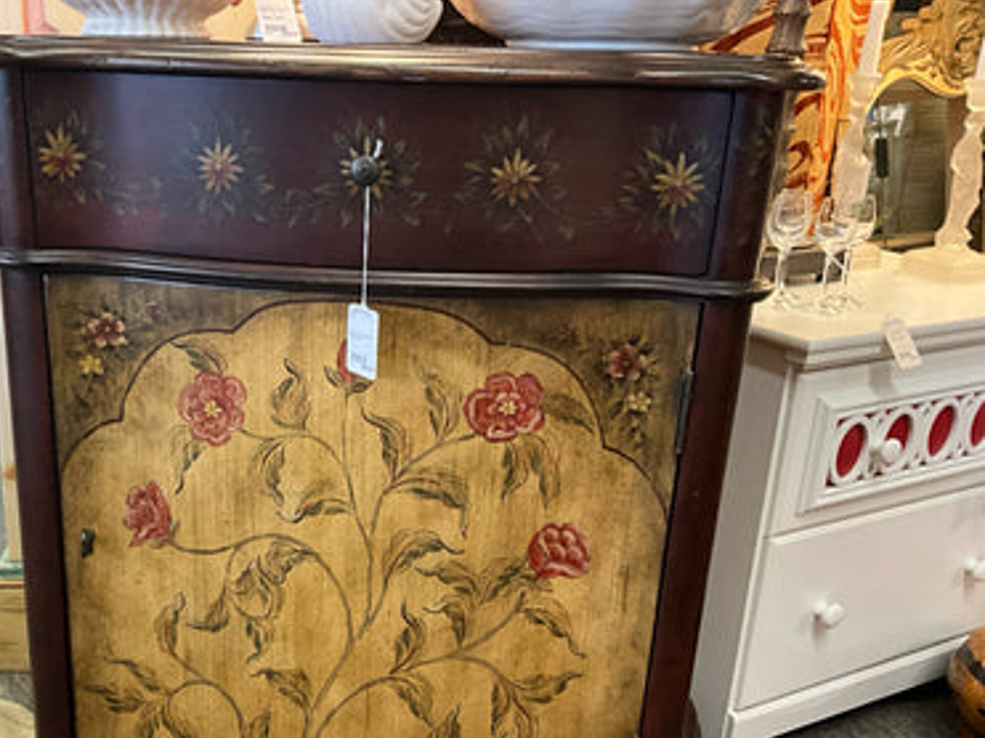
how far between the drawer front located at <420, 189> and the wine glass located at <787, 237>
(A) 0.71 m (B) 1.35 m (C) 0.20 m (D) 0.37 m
(A)
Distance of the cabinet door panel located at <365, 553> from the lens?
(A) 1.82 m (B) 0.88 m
(A)
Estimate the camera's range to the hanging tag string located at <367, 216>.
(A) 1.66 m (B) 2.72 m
(A)
